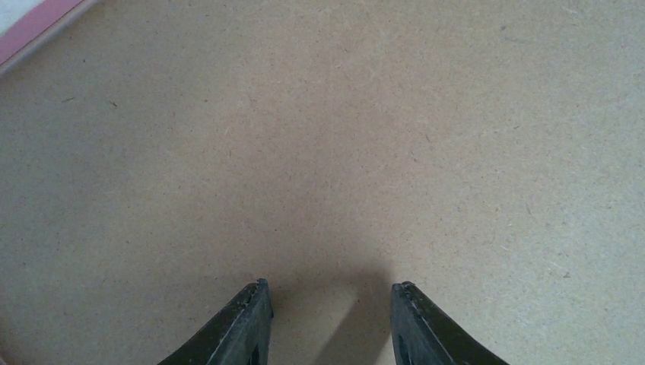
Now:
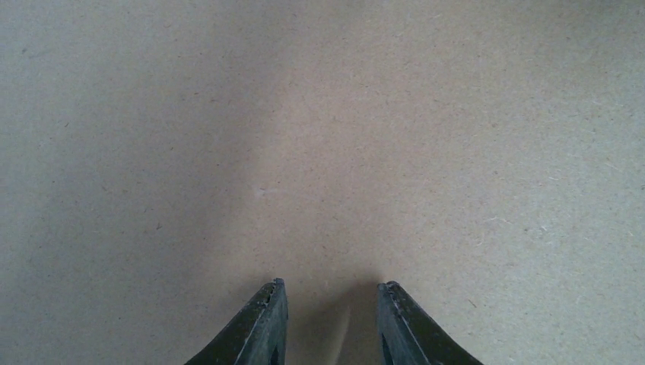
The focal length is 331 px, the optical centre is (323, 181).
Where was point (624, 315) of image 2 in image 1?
out of view
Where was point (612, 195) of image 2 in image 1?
out of view
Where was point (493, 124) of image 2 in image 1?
out of view
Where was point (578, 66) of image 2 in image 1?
out of view
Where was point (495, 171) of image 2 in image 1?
out of view
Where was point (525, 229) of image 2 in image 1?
out of view
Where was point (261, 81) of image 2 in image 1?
out of view
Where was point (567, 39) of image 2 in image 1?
out of view
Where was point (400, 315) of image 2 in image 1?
on the gripper
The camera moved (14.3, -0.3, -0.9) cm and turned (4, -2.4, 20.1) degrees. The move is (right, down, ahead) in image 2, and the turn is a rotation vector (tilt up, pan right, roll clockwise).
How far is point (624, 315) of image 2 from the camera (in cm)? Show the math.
Match in image 1: out of view, so can't triangulate
Estimated depth: about 10.2 cm
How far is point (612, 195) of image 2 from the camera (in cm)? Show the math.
Match in image 1: out of view, so can't triangulate
Estimated depth: about 10.7 cm
